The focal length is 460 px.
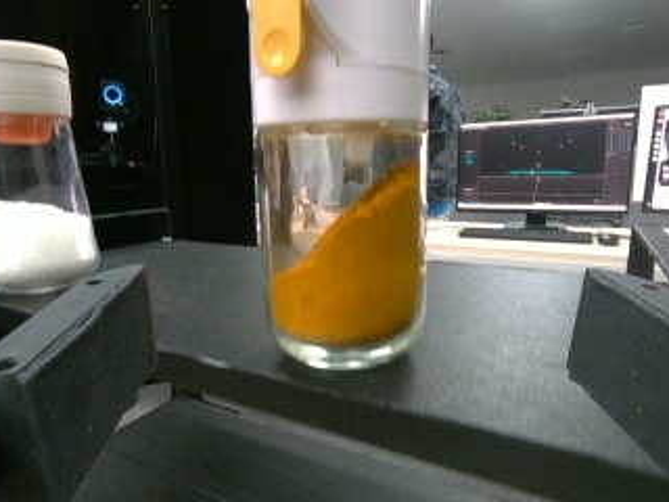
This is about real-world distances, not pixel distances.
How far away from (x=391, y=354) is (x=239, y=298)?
0.112 m

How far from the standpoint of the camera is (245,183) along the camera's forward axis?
158.7 centimetres

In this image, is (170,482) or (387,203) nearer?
(387,203)

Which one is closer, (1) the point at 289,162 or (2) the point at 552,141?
(1) the point at 289,162

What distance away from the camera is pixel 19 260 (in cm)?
23.5

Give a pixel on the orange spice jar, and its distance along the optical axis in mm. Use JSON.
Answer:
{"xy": [343, 214], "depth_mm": 136}

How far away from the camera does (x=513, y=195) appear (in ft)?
5.577

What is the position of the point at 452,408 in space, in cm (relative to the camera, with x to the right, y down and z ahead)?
(3.3, 4.4, 12.7)

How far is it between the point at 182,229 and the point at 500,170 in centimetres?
116.1

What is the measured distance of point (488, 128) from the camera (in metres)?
1.707

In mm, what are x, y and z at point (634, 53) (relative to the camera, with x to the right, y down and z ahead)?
(3233, -2134, 5000)

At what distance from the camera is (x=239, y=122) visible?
154.7 cm

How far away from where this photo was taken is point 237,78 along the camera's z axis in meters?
1.520

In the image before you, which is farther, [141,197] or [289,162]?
[141,197]

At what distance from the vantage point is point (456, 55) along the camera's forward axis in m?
5.257

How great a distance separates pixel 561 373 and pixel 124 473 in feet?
0.997

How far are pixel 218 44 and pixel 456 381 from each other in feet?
5.125

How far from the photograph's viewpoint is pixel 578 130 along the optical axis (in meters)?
1.588
